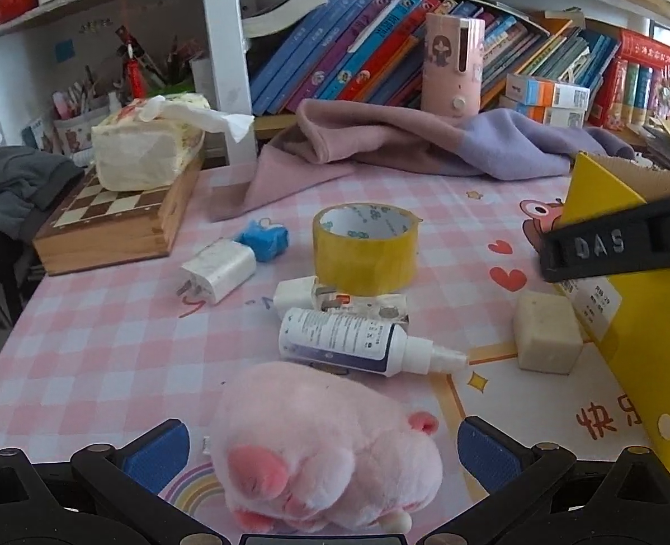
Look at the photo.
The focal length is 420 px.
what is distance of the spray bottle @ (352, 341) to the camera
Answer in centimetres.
Around 25 centimetres.

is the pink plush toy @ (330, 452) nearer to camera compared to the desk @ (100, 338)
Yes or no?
Yes.

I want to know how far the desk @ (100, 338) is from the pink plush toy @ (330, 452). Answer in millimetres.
Around 233 millimetres.

